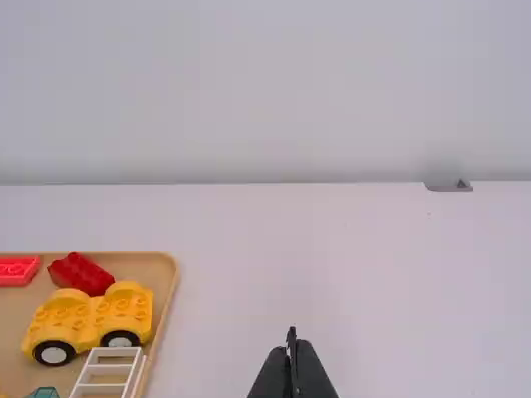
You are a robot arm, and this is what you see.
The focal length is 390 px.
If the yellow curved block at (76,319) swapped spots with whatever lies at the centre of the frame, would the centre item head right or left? left
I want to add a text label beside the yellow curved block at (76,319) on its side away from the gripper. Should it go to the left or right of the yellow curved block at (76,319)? left
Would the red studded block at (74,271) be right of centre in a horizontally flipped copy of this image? yes
